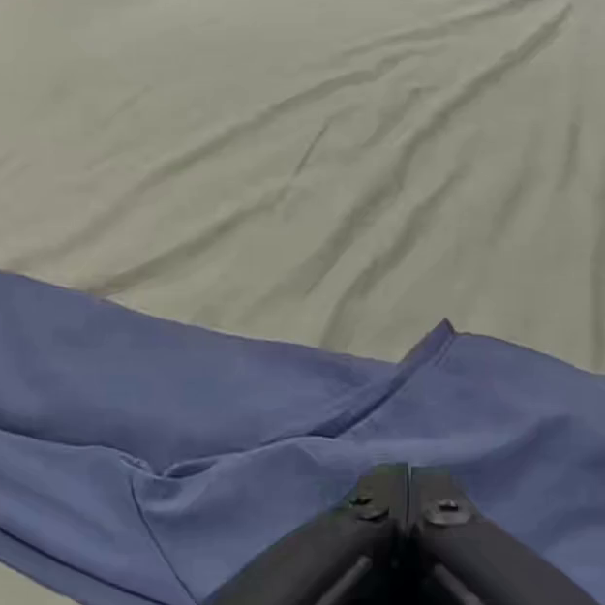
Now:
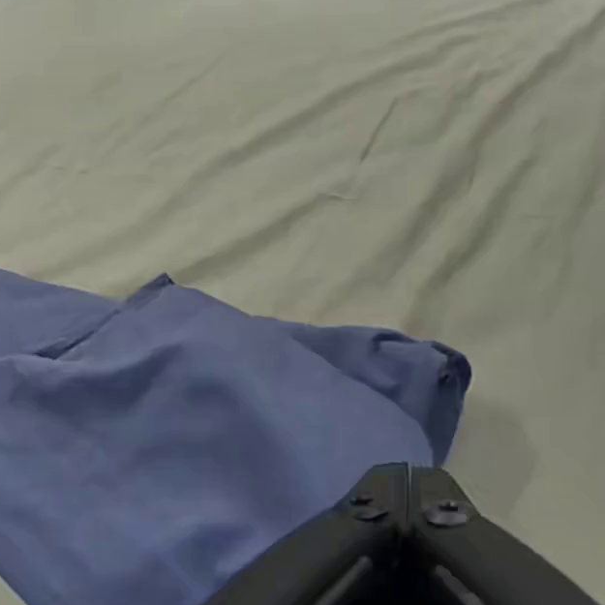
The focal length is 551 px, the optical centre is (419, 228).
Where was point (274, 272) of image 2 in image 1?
[205, 279]
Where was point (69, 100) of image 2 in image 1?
[24, 106]
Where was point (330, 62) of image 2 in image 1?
[275, 75]
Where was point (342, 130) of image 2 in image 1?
[279, 143]
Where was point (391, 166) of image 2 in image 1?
[323, 178]
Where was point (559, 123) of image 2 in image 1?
[488, 139]
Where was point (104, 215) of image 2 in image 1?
[51, 221]
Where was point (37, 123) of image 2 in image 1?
out of view
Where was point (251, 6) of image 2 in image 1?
[204, 16]
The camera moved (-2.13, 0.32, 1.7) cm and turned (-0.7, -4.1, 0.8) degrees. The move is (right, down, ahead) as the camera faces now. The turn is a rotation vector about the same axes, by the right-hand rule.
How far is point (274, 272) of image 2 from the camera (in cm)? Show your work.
Same point in image 1: (205, 279)
Lens distortion: too large to triangulate
Depth by eye ≈ 28.0 cm
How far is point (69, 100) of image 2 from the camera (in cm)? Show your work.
Same point in image 1: (24, 106)
Lens distortion: too large to triangulate
Depth by eye ≈ 46.0 cm
